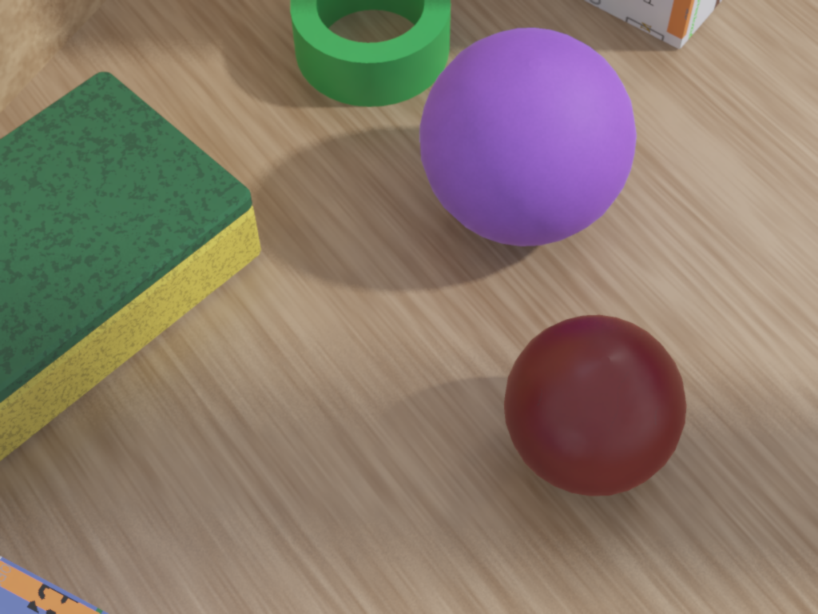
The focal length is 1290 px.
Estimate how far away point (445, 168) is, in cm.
32.6
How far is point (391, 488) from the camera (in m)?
0.319
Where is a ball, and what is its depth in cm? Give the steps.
Position in the image: (527, 137)
Opposite edges: (455, 216), (601, 56)
Size in pixels = √((601 − 455)² + (216 − 56)²) = 217 px
Actual size ≈ 5.5 cm
Depth = focal length × actual size ÷ size in pixels = 1290 × 5.5 ÷ 217 = 32.7 cm
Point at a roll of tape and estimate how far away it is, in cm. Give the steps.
Position in the image: (371, 63)
Opposite edges: (295, 53), (448, 53)
Size in pixels = 448 − 295 = 153 px
Actual size ≈ 4.5 cm
Depth = focal length × actual size ÷ size in pixels = 1290 × 4.5 ÷ 153 = 37.9 cm
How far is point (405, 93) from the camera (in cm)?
38.3
